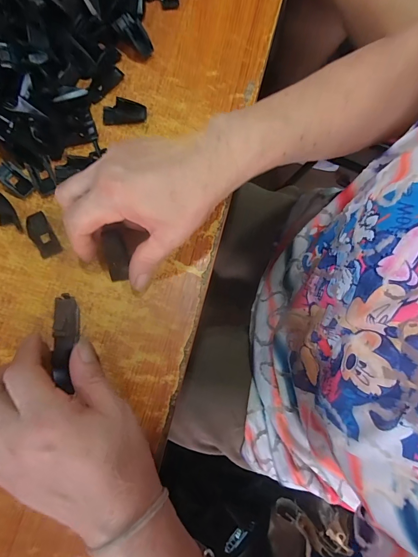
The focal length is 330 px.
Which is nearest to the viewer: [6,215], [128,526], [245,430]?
[128,526]

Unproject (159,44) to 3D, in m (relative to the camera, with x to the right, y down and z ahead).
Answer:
(-0.051, -0.240, 0.344)

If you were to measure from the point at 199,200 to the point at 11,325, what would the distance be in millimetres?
191

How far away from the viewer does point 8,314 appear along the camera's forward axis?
274 mm

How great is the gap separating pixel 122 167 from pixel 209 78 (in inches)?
7.28

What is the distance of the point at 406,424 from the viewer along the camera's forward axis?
0.184 meters

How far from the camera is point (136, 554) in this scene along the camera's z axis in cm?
18.3

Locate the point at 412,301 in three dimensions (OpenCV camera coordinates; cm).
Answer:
(11.7, 1.3, 19.0)

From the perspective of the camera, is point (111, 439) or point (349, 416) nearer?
point (111, 439)

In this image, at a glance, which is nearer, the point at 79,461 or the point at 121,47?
the point at 79,461

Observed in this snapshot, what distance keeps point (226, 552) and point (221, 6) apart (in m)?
0.925

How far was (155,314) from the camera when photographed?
10.93 inches

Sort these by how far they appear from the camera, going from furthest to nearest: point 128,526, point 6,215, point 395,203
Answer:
point 6,215
point 395,203
point 128,526

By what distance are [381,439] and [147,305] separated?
192mm

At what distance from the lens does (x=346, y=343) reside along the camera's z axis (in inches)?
9.29

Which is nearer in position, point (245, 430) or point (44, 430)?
point (44, 430)

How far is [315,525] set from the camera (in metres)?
0.575

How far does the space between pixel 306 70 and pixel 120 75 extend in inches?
14.56

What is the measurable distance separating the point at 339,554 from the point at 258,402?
15.17 inches

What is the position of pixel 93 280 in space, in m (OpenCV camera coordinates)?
(-0.101, 0.002, 0.283)

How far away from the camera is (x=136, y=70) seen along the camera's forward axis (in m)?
0.337

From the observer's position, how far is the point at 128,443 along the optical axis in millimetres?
204

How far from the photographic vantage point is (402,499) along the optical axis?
0.626 ft
